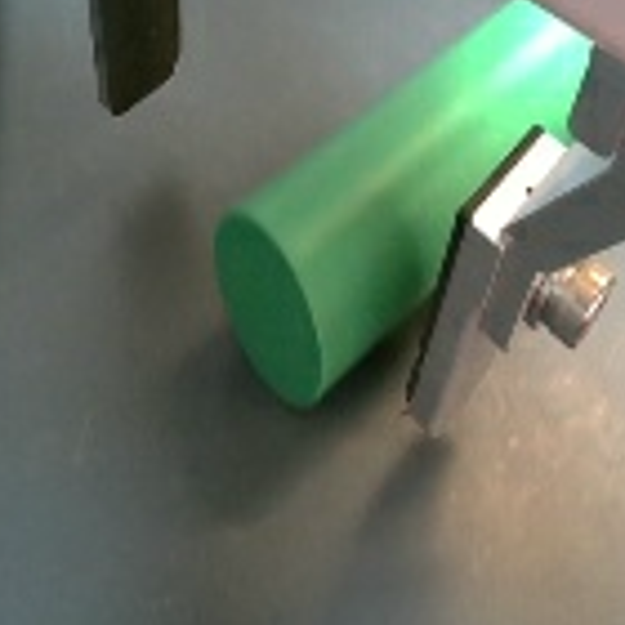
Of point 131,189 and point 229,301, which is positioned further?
point 131,189

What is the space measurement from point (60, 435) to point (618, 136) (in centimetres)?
10.4

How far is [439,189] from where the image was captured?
0.460 ft

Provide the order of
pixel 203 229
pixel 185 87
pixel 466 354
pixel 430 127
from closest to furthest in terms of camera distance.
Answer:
1. pixel 466 354
2. pixel 430 127
3. pixel 203 229
4. pixel 185 87

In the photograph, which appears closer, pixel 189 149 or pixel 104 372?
pixel 104 372

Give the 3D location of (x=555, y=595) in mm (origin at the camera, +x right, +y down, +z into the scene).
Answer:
(44, 38, 130)

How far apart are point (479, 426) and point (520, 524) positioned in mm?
17

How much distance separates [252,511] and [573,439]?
2.62 inches

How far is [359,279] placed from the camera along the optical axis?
12.9 centimetres

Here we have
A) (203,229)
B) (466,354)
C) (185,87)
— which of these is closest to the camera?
(466,354)

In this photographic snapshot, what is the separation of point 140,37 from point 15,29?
2.91 inches

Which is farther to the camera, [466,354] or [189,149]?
[189,149]

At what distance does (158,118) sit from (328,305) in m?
0.09

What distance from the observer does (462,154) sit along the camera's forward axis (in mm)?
144

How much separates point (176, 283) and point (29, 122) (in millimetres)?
61

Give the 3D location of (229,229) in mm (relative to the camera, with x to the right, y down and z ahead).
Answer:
(-16, -12, 133)

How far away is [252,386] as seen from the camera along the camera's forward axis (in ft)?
0.48

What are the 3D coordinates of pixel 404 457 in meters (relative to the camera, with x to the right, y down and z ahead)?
(0.018, 0.022, 0.141)

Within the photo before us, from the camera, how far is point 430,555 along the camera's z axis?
0.13m

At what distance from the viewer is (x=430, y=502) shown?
137 mm

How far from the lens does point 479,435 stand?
0.479ft

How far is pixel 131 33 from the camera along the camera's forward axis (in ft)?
0.49

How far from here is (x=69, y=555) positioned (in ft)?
0.40
